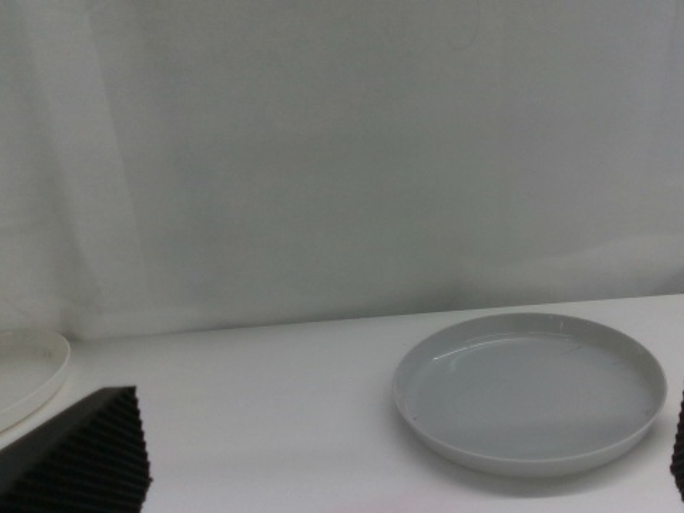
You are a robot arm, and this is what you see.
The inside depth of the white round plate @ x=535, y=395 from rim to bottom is 16 mm.
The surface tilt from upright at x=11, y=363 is 86 deg.
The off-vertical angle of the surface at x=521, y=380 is 89 deg.
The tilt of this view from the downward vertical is 70 deg.
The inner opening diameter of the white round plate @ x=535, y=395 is 183 mm.
